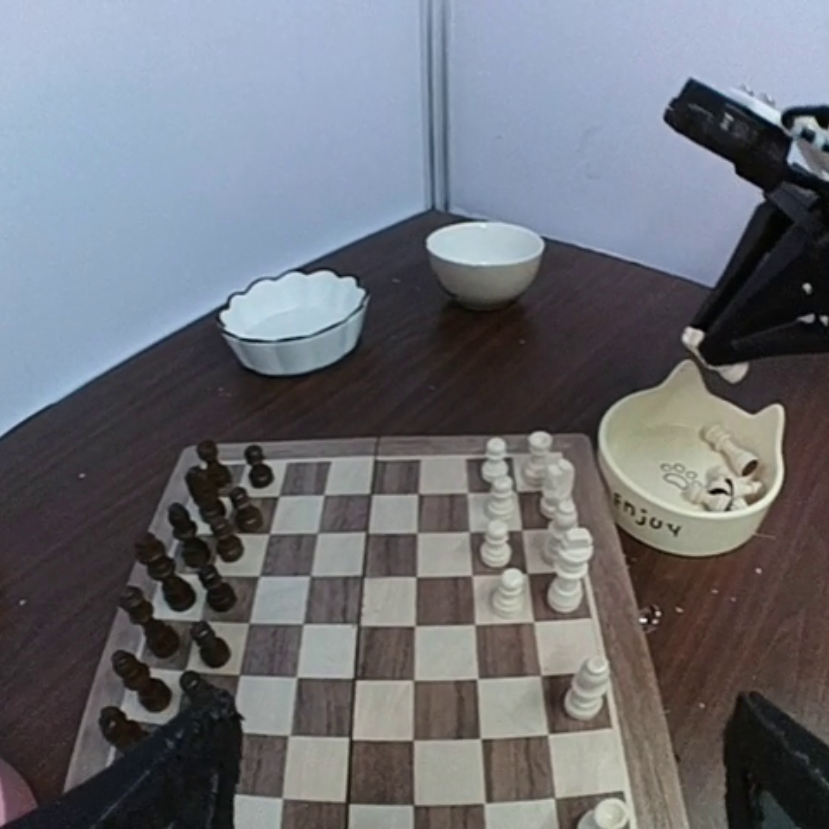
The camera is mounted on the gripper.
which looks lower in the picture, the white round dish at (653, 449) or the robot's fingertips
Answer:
The robot's fingertips
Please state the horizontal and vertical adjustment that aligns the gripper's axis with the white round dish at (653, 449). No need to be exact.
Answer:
Right 12 centimeters, down 9 centimeters
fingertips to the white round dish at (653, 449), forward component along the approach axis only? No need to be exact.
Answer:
About 30 centimeters
